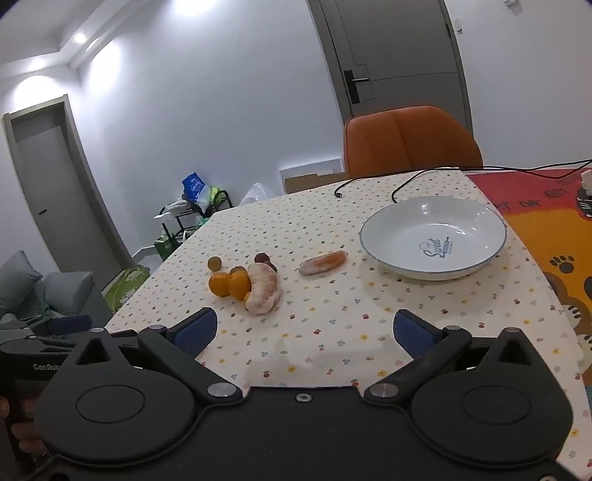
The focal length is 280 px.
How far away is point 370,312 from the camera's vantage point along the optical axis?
303 millimetres

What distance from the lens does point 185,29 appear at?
147.7 cm

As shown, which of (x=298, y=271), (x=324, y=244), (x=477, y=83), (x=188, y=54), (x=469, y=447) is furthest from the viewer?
(x=188, y=54)

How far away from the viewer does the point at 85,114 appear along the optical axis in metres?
1.948

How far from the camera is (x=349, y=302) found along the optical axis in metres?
0.324

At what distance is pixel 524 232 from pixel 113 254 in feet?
10.622

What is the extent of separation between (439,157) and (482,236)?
557 millimetres

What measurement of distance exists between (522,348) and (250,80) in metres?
2.031

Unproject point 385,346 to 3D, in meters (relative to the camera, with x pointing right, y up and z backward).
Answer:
(0.081, -0.101, -0.254)

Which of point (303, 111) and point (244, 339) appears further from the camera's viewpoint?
point (303, 111)

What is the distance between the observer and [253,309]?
331 millimetres

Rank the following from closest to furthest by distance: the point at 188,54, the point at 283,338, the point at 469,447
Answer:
the point at 469,447, the point at 283,338, the point at 188,54

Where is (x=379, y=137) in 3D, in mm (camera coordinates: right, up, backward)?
(227, 324, -774)

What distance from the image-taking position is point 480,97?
4.053 feet

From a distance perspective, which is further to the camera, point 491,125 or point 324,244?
point 491,125

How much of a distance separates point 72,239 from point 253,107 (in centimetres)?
210.6

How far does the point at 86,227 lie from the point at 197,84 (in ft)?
5.904

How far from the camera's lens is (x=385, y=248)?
0.384 meters

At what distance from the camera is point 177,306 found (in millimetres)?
415

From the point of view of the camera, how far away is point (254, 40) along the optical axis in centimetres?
149.3

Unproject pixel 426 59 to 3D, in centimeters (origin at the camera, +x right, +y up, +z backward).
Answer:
(78.7, 119.5, -135.4)

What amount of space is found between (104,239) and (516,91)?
3516 millimetres

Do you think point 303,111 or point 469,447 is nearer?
point 469,447
